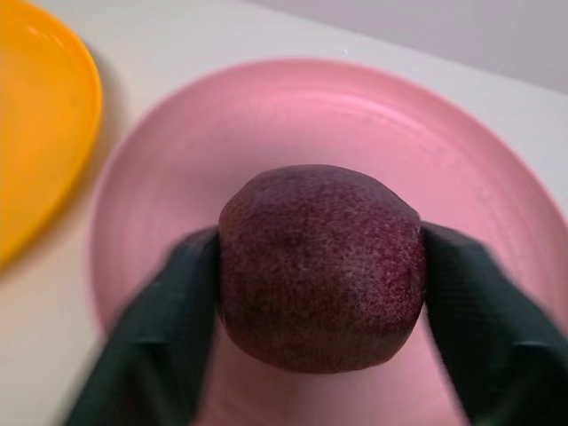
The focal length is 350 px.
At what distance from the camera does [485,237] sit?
164mm

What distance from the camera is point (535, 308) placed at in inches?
2.45

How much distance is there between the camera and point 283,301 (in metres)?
0.077

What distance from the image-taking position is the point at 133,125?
0.180 metres

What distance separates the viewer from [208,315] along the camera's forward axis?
7.8cm

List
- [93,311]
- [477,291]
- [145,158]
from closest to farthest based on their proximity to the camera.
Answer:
[477,291] < [93,311] < [145,158]

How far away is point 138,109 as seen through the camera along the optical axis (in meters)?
0.186

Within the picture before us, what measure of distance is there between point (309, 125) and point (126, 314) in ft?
0.498

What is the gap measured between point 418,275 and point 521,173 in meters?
0.146

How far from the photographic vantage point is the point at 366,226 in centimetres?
8.0

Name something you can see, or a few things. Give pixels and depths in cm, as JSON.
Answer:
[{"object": "pink plate", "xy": [267, 133], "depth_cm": 18.5}, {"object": "purple fruit", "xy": [320, 264], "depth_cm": 7.7}]

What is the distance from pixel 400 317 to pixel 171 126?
0.451 feet

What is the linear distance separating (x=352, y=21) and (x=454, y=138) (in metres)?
0.135

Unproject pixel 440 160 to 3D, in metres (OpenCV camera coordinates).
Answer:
(0.087, -0.028, 0.187)

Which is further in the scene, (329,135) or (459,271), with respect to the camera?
(329,135)

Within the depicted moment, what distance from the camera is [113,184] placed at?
0.147 m

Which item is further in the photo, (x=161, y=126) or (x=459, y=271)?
(x=161, y=126)

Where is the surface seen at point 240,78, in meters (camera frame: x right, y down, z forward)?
(-0.021, -0.073, 0.191)
